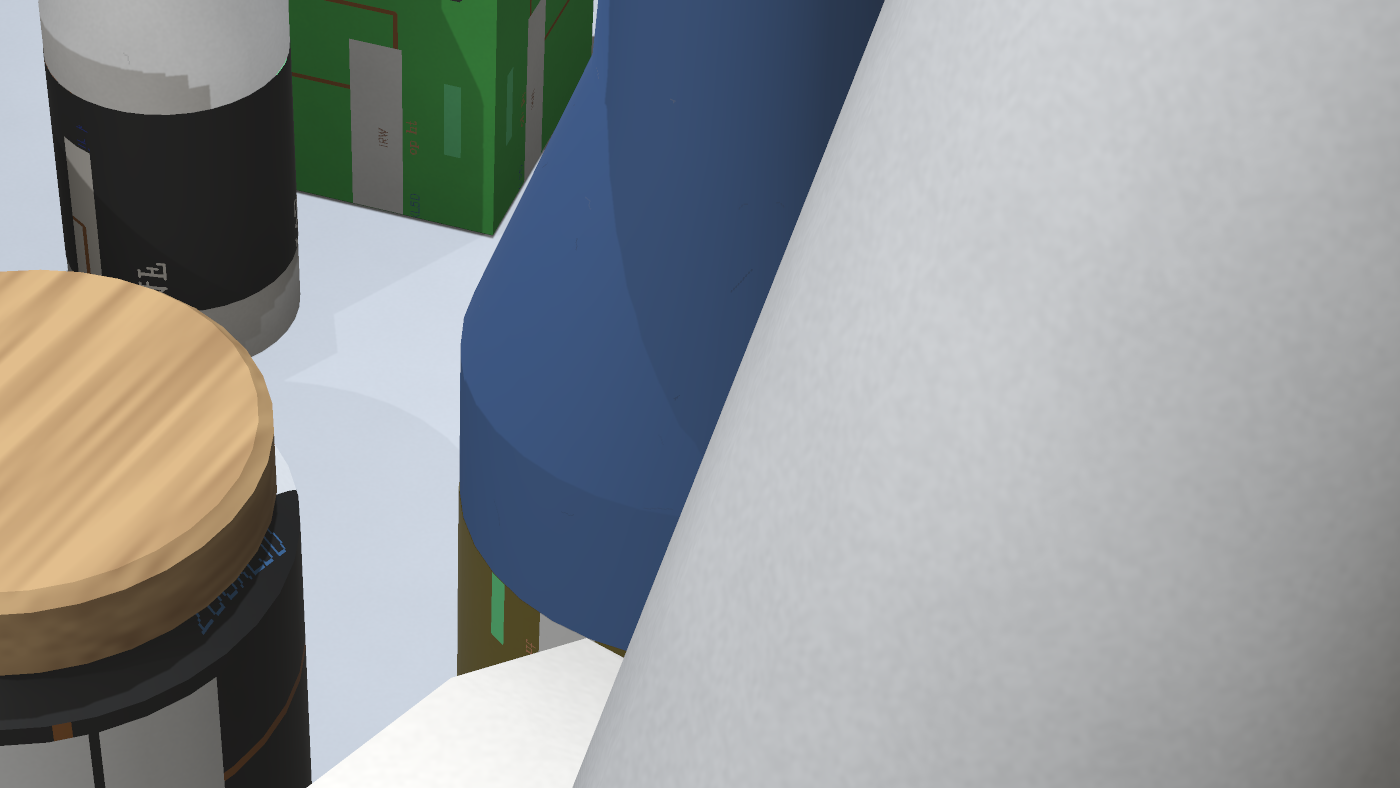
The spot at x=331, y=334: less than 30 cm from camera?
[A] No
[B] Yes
A

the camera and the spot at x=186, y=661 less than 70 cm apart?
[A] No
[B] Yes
B

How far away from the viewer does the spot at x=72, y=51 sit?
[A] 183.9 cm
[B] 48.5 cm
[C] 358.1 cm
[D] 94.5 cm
B

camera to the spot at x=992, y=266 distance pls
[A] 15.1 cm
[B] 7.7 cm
A

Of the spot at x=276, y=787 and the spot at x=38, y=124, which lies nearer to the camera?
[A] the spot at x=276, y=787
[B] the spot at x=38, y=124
A

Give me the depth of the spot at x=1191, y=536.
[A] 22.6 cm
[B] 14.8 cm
B

